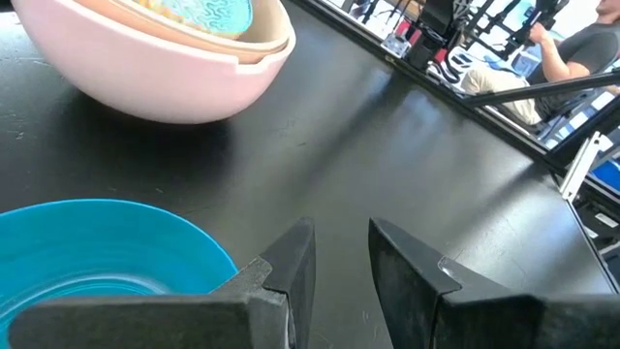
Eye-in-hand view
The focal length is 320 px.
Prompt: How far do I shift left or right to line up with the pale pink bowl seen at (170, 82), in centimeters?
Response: 9.8 cm to the left.

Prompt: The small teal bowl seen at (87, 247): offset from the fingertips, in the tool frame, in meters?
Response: 0.124 m to the left, 0.031 m down, 0.039 m forward.

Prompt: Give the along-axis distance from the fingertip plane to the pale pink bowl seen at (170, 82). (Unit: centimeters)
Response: Roughly 10.5 cm.

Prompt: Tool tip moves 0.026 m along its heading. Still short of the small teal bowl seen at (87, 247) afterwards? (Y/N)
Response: Y.

